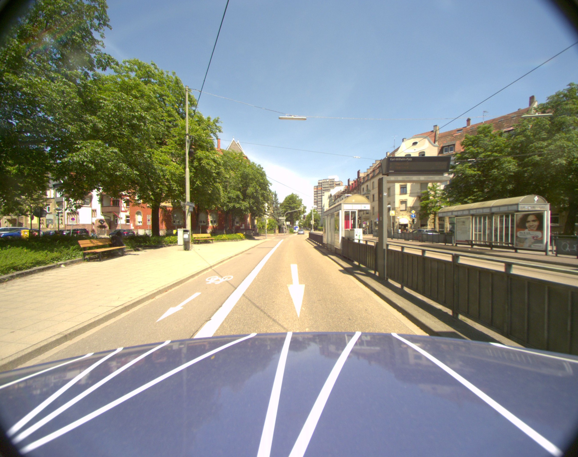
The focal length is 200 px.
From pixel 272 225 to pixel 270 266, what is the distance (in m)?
43.3

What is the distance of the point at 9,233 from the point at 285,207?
177ft

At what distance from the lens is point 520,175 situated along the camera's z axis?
1886cm

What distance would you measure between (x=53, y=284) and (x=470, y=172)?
32.4m

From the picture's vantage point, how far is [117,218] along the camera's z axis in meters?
44.9

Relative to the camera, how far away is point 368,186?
5793cm

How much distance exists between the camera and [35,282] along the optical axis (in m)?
5.50

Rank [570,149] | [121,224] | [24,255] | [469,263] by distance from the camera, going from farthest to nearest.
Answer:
[121,224], [570,149], [469,263], [24,255]

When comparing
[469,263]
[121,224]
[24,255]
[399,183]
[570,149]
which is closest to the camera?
[399,183]

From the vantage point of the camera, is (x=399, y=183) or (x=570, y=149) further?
(x=570, y=149)

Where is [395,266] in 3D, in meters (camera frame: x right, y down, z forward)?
(2.40, 0.80, 4.61)

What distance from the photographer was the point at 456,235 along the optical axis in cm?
1474

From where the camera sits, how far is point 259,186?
85.6 ft

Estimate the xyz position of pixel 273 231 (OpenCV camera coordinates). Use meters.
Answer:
(-4.25, 0.08, 50.16)

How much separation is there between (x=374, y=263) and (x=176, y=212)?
123ft

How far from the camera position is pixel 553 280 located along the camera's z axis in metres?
6.22

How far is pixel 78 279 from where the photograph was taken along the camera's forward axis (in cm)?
590

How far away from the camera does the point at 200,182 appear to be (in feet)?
55.3

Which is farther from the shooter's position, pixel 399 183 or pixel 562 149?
pixel 562 149

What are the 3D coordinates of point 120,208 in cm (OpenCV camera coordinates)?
(-3196, -417, 3826)

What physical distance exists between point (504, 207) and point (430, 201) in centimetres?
2864

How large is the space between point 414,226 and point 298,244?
32.6 metres

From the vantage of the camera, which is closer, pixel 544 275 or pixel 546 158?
pixel 544 275
